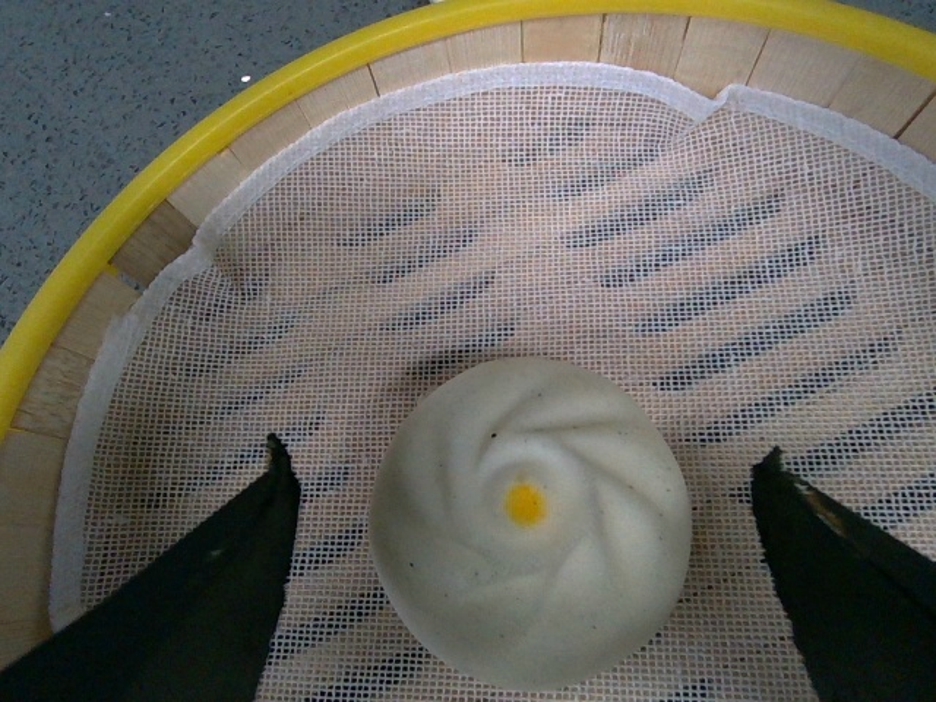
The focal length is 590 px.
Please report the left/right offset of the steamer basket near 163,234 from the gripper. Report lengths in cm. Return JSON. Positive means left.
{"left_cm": 7.3}

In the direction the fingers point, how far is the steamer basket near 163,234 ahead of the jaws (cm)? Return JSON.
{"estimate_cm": 4.2}

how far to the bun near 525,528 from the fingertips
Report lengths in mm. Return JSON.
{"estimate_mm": 16}

